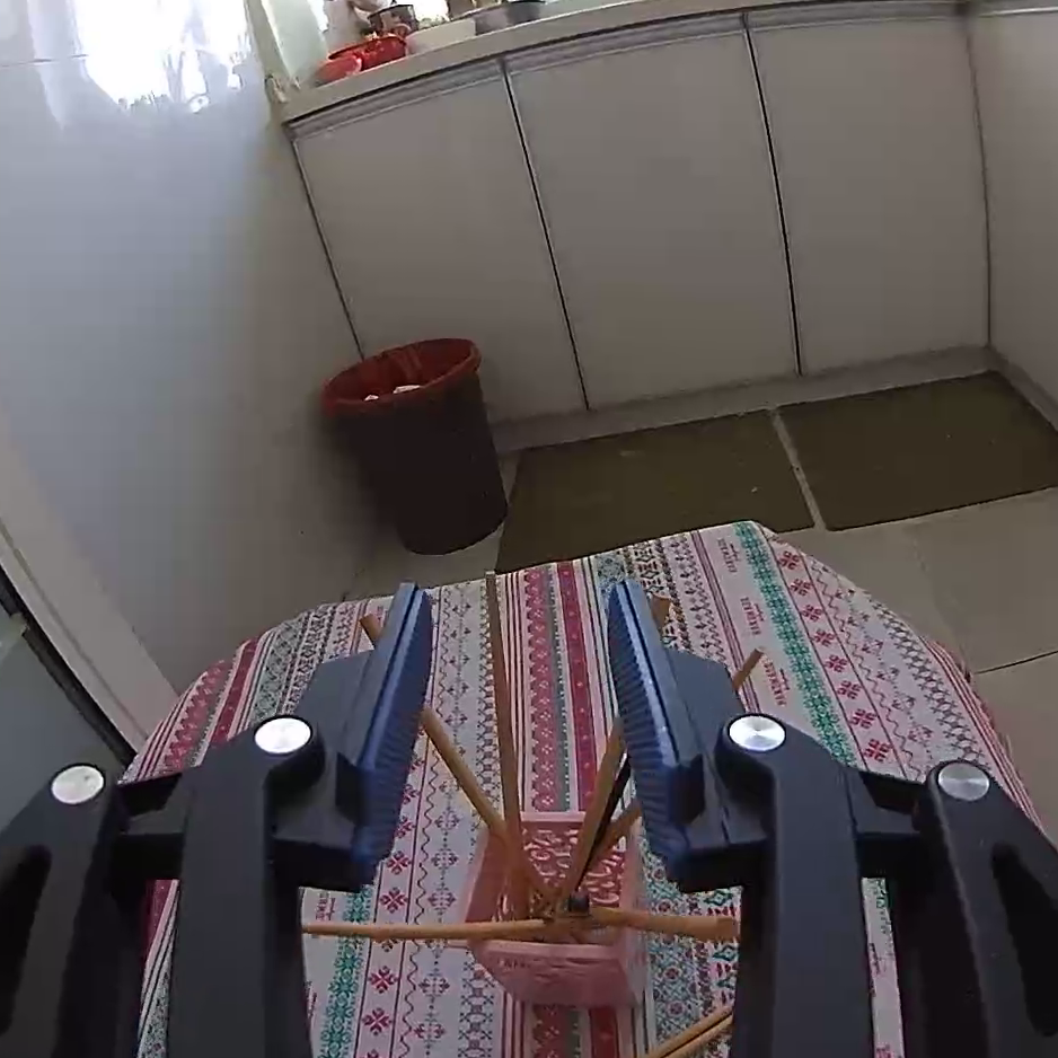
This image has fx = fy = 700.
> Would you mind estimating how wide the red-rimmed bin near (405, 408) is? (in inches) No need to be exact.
9 in
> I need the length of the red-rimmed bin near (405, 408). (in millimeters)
371 mm
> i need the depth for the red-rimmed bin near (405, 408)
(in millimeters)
1028 mm
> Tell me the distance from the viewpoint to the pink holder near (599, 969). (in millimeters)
233 mm
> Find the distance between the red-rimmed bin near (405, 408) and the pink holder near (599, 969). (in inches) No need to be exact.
34 in
